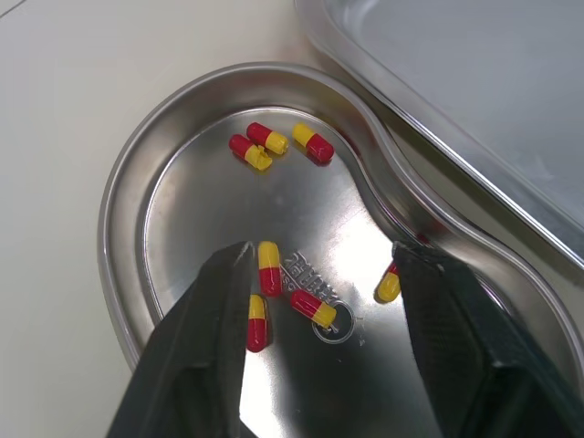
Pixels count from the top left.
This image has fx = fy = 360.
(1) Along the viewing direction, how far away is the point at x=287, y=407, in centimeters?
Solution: I'd estimate 12.5 centimeters.
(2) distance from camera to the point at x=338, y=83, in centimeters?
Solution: The camera is 13.5 centimeters from the point at x=338, y=83.
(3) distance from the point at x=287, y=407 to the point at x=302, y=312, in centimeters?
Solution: Estimated: 3.3 centimeters.
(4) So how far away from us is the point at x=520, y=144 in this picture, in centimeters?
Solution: Roughly 14.8 centimeters.
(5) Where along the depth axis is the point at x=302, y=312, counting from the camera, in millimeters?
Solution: About 131 millimeters.
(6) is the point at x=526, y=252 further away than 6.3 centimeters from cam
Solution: yep
